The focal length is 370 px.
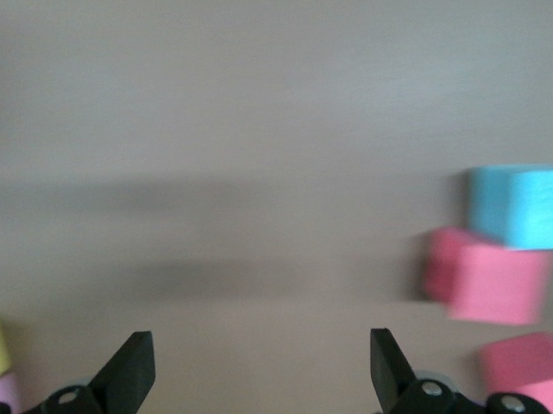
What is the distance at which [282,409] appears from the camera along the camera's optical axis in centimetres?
36.6

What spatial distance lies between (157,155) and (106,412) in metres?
0.24

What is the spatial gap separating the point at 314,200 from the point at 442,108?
13.5cm

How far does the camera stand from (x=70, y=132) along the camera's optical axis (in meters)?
0.32

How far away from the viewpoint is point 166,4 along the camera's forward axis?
0.977 feet

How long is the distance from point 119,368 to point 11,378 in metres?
0.34

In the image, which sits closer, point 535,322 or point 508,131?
point 508,131

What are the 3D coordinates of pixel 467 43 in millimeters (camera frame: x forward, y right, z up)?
(296, 158, 136)

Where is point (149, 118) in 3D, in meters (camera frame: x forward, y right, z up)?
(0.317, -0.109, 0.076)

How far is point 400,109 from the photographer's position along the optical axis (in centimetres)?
30.9

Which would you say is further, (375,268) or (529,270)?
(375,268)

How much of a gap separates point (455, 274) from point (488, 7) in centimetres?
21.9

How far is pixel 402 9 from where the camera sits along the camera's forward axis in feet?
0.96

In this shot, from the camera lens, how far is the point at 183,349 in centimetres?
35.7

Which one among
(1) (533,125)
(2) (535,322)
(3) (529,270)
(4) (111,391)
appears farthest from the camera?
(2) (535,322)

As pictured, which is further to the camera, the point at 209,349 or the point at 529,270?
the point at 209,349

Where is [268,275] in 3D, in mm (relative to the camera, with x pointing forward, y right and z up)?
(340, -7, -63)

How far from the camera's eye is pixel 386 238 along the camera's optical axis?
0.33 metres

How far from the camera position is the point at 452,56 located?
0.980ft

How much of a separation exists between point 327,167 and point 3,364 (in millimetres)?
360

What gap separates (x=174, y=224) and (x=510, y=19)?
0.33 meters

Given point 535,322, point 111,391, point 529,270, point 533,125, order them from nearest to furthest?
point 111,391 → point 529,270 → point 533,125 → point 535,322

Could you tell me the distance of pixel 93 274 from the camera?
1.133ft
